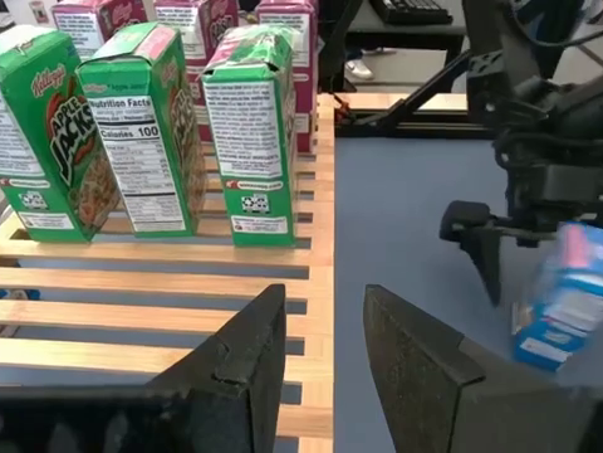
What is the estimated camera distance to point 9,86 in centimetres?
20.8

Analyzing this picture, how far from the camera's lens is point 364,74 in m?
2.795

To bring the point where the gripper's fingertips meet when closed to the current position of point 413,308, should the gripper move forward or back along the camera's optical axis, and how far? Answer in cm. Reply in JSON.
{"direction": "back", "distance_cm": 2.0}

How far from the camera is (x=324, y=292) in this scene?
0.245 m

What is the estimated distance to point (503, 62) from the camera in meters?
0.409

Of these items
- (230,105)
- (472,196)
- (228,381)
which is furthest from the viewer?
(472,196)

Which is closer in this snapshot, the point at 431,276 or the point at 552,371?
the point at 552,371

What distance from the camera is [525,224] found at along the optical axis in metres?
0.404

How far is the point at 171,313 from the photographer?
9.30 inches

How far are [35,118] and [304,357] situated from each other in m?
0.202

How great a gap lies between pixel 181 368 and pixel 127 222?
0.261 meters

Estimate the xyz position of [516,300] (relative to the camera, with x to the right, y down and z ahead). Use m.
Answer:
(0.239, 0.082, 0.457)

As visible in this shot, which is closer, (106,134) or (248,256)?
(106,134)

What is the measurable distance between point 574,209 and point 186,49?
37.1cm

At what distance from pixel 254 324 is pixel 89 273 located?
0.731 feet

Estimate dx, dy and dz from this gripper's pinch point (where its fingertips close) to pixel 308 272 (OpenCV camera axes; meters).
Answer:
(-0.002, 0.010, 0.158)

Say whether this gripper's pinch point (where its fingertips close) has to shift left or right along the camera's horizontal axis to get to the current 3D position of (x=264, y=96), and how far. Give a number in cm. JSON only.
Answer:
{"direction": "left", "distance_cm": 2.5}

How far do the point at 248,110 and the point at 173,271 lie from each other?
126mm

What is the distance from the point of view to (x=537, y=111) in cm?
39.4

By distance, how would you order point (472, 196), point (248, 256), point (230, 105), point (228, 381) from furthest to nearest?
point (472, 196) → point (248, 256) → point (230, 105) → point (228, 381)

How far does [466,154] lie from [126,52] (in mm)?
594

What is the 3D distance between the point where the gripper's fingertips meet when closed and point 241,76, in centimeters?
13.3

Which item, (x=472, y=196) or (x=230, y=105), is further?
(x=472, y=196)

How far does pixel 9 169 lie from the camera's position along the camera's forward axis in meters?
0.237

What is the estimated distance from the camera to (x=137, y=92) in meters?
0.214

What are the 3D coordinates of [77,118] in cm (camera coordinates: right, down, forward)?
(-14.9, -7.1, 26.3)

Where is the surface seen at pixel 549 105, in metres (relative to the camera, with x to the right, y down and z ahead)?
(0.239, -0.117, 0.397)
